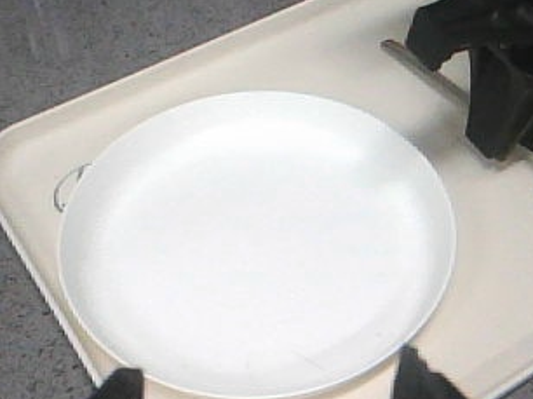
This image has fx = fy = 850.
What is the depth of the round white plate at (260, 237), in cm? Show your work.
Physical size ~ 18.1 cm
Opposite edges: (60, 247), (453, 247)
Size in the image = 453 - 60 = 393 px
Depth = focal length * physical size / size in the image = 850 * 18.1 / 393 = 39.1 cm
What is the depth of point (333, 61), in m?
0.499
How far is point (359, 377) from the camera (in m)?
0.363
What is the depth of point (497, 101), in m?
0.404
